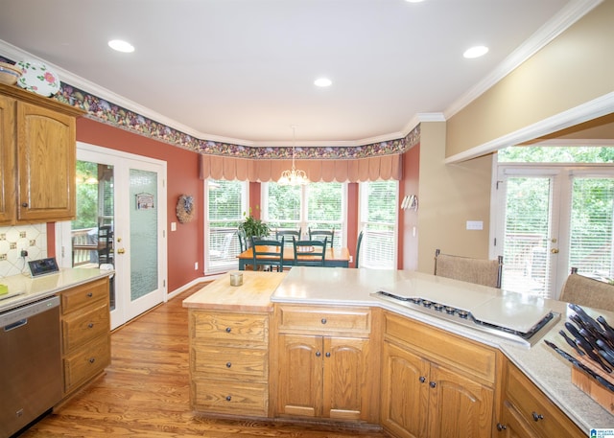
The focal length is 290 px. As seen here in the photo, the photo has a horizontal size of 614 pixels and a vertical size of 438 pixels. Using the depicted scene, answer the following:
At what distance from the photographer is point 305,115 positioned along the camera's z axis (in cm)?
387

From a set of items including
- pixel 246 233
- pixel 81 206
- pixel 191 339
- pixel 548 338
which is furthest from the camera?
pixel 246 233

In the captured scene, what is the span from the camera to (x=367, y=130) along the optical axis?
4609mm

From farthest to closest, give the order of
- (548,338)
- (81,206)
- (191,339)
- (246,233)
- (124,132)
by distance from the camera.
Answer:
(246,233)
(124,132)
(81,206)
(191,339)
(548,338)

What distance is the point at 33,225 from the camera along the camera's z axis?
95.3 inches

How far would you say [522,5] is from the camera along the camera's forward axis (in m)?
1.68

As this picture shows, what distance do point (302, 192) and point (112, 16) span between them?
4.08 m

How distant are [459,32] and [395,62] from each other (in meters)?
0.53

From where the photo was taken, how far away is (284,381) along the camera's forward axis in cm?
187

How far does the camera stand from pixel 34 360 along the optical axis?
71.9 inches

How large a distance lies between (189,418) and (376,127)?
4.14 m

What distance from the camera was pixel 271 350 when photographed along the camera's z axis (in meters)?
1.85

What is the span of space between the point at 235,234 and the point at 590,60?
5034 mm

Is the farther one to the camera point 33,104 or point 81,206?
point 81,206

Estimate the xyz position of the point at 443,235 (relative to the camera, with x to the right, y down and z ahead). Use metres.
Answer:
(1.74, 0.21, 3.69)

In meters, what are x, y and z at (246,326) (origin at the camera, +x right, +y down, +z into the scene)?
(-0.39, 0.68, 1.85)

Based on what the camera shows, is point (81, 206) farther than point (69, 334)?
Yes

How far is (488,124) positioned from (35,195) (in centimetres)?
376

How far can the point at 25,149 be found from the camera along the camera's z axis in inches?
79.4

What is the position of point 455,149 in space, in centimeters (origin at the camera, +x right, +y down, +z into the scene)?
(173, -80, 338)

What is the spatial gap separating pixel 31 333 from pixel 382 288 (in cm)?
224

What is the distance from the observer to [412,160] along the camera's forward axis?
4.25m

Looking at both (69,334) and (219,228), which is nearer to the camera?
(69,334)
